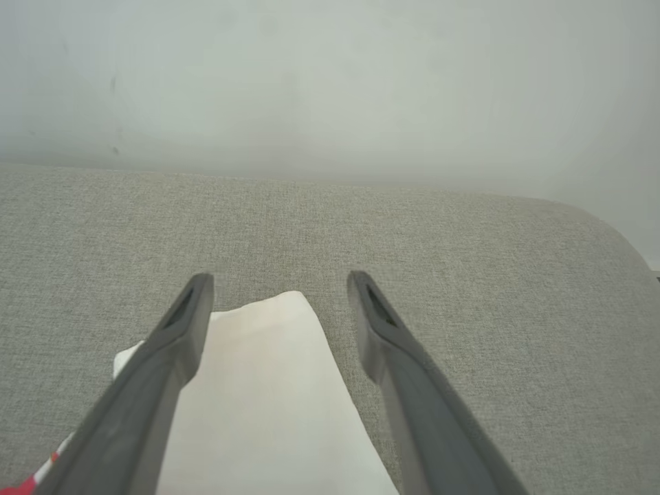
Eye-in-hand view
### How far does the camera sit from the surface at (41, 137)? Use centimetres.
35.4

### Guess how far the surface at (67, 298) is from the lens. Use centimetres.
16.7

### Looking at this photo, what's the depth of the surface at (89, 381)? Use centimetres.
14.4

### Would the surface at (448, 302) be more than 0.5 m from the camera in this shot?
no

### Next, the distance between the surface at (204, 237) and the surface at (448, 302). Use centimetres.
15.9

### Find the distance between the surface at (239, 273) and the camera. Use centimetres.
19.7

